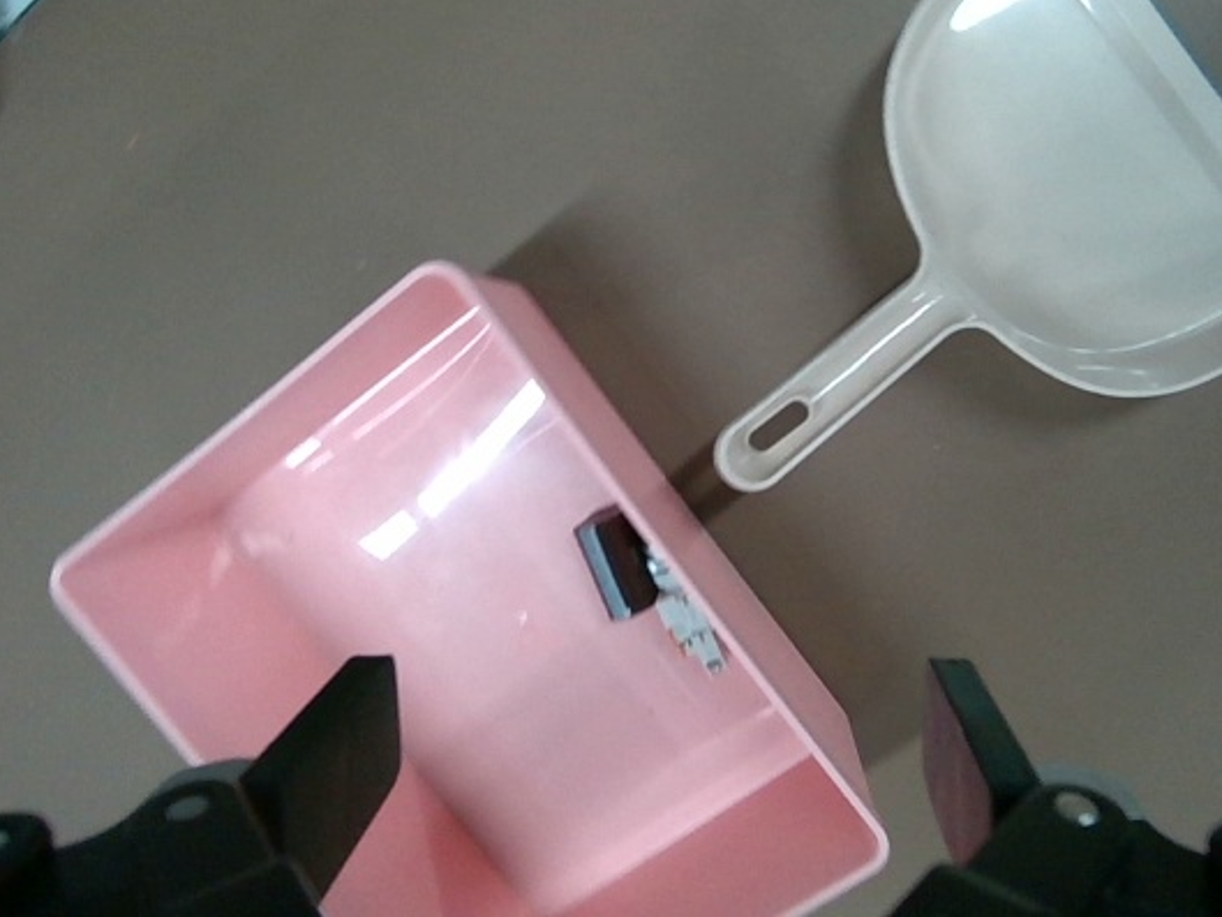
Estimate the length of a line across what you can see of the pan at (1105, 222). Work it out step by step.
Actual size: about 28.8 cm
Edge pixels: (722, 433), (1205, 76)
Size in the image = sqrt((1205 - 722)^2 + (433 - 76)^2) = 601 px
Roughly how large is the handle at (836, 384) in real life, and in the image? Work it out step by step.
Actual size: about 14.3 cm
Edge pixels: (723, 478), (944, 296)
Size in the image = sqrt((944 - 723)^2 + (478 - 296)^2) = 286 px
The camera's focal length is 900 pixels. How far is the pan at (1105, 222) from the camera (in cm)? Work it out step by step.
Depth = focal length * actual size / size in the image = 900 * 28.8 / 601 = 43.1 cm
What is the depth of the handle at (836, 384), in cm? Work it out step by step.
Depth = focal length * actual size / size in the image = 900 * 14.3 / 286 = 45.0 cm
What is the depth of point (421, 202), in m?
0.46
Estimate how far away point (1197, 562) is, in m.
0.45
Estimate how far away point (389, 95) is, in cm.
45.3
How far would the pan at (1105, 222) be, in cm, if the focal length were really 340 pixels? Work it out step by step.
Depth = focal length * actual size / size in the image = 340 * 28.8 / 601 = 16.3 cm
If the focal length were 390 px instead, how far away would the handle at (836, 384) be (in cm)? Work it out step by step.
Depth = focal length * actual size / size in the image = 390 * 14.3 / 286 = 19.5 cm
